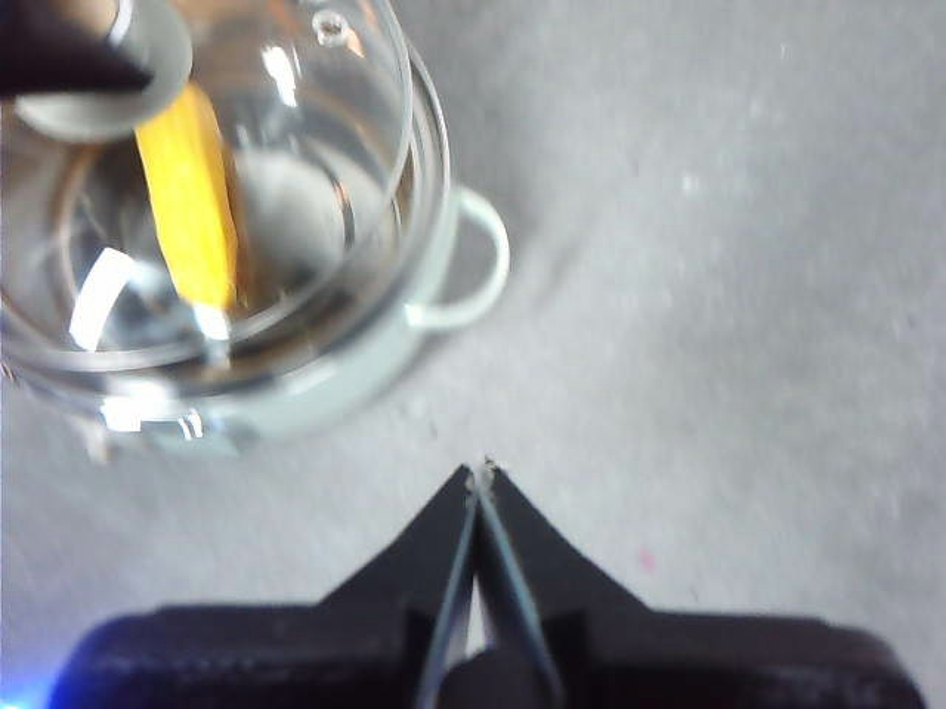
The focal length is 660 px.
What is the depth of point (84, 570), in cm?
38.8
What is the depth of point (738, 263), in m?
0.473
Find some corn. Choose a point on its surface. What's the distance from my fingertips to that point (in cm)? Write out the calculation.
Where the fingertips would meet: at (484, 480), depth ≈ 13.4 cm
Corn: at (189, 194), depth ≈ 33.2 cm
Ahead = object depth − fingertip depth = 33.2 − 13.4 = 19.8 cm
Right of the fingertips ≈ -14.6 cm
Down from the fingertips ≈ -10.4 cm
Straight-line distance = √(ahead² + right² + down²) = √(19.8² + (-14.6)² + (-10.4)²) = 26.7 cm
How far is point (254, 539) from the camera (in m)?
0.402
